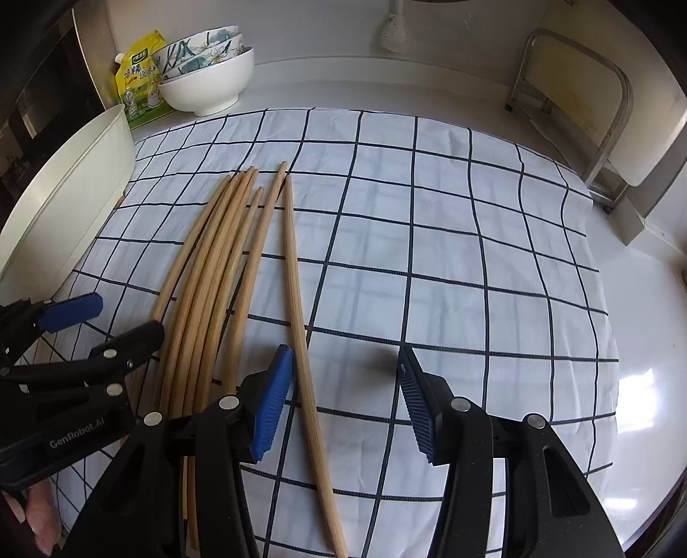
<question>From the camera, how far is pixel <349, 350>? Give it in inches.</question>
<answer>About 5.0 in</answer>
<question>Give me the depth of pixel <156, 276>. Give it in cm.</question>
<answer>About 14.6 cm</answer>
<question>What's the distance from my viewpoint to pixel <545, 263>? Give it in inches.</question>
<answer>About 5.9 in</answer>
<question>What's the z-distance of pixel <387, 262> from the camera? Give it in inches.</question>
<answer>About 5.9 in</answer>
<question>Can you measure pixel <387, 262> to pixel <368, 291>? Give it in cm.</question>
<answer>About 2.2 cm</answer>
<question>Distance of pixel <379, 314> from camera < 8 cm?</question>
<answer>No</answer>
